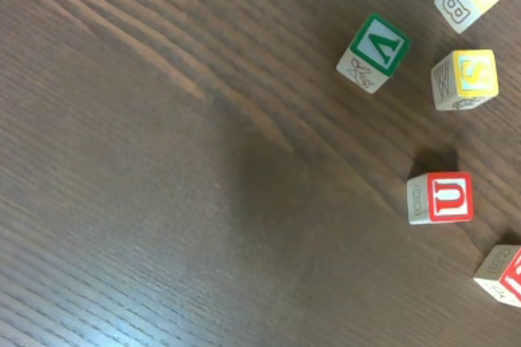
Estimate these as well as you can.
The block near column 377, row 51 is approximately 0.031 m in width.
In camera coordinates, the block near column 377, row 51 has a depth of 0.262 m.
